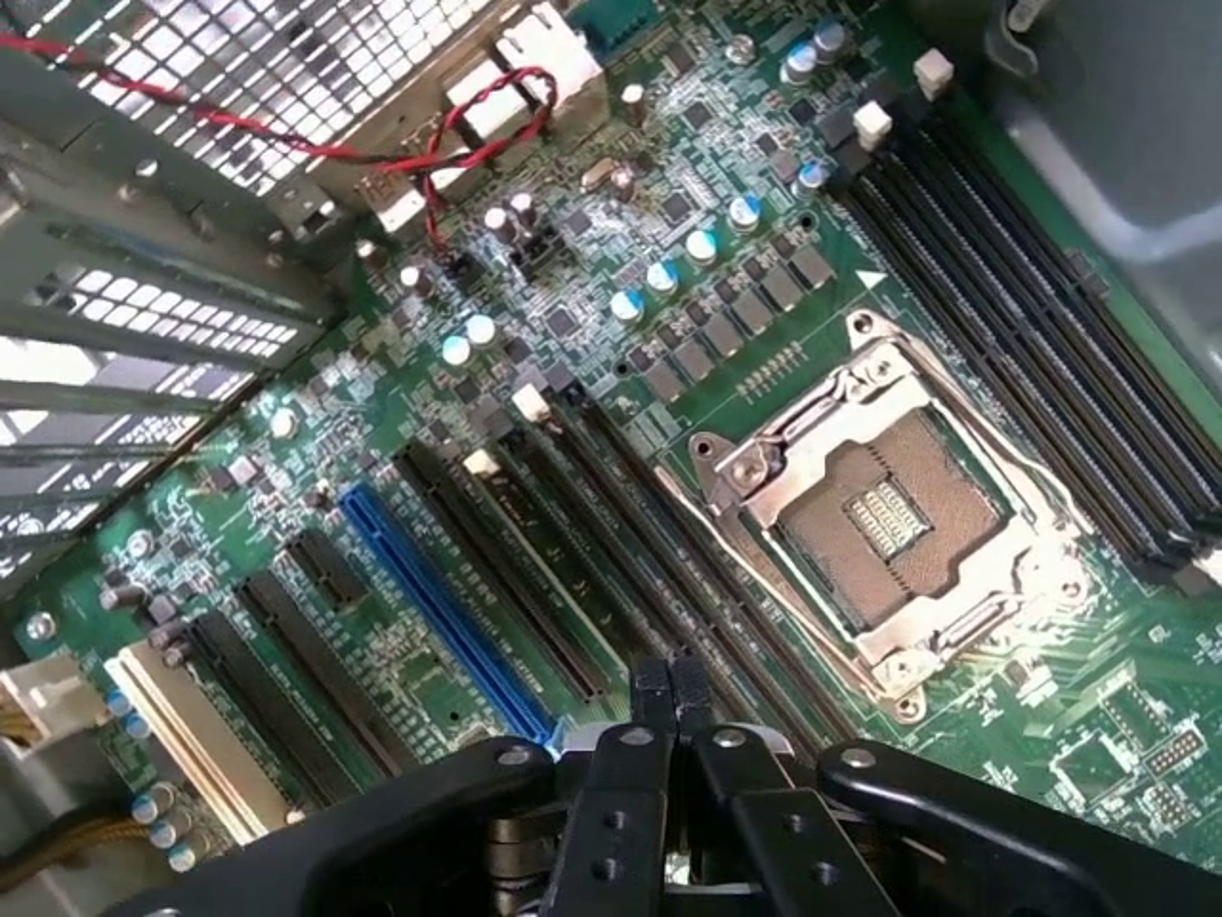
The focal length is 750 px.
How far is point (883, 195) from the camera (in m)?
0.21
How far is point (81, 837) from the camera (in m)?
0.21
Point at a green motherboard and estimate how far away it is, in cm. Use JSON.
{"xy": [1083, 707], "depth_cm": 20.8}
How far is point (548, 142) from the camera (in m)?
0.21
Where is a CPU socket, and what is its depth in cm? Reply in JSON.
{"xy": [892, 520], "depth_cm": 21.0}
